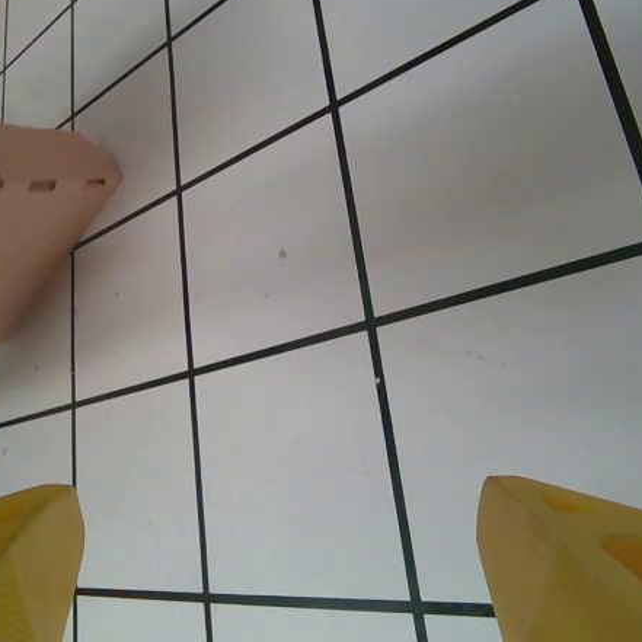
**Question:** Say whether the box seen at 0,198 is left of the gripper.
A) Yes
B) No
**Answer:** A

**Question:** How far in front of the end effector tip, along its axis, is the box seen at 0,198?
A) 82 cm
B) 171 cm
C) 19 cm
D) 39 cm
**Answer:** C

